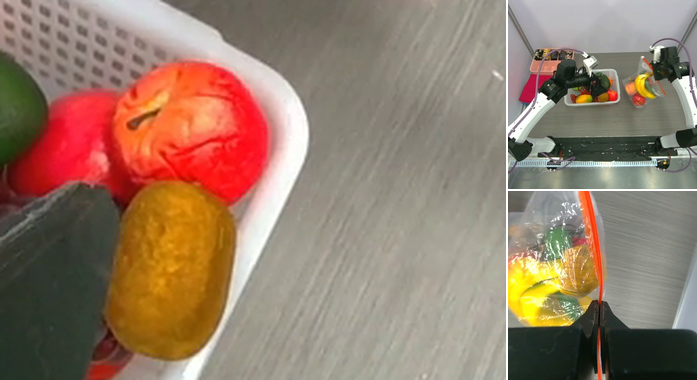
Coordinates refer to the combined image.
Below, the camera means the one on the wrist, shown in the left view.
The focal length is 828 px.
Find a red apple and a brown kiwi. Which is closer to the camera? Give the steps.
Red apple: pixel (193, 130), depth: about 34.3 cm
Brown kiwi: pixel (171, 265), depth: about 30.2 cm
Depths: 30.2 < 34.3
Answer: brown kiwi
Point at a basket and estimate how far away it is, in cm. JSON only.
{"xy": [267, 101], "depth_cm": 38.5}
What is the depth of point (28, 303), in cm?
11.1
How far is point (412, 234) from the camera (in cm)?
48.7
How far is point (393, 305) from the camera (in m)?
0.470
